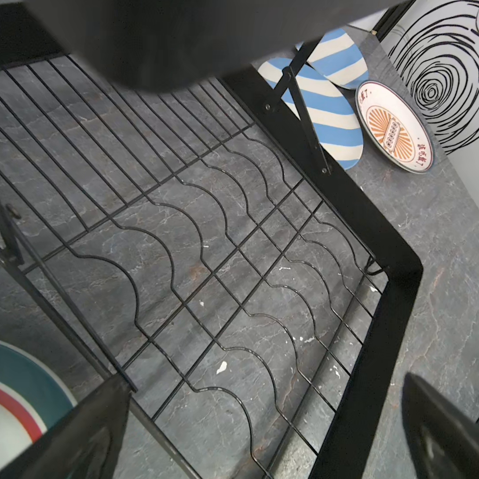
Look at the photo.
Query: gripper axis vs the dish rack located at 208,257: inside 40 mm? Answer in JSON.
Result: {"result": false}
